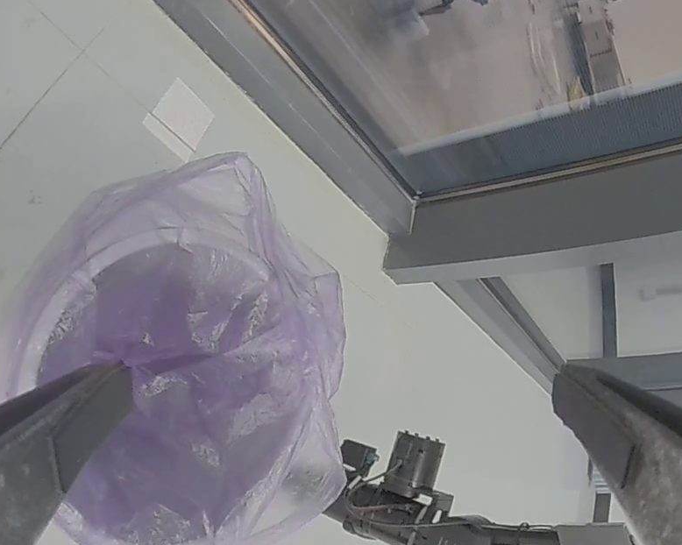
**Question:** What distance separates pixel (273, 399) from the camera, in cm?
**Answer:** 36.0 cm.

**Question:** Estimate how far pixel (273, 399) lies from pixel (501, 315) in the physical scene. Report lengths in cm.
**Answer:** It comes to 103.5 cm.

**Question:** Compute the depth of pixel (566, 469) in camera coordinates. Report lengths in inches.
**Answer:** It's roughly 77.5 in from the lens.

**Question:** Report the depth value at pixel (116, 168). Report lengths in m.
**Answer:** It's 0.511 m away.

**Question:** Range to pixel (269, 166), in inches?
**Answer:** Close to 28.1 in.

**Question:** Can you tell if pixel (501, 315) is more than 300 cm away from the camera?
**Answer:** no

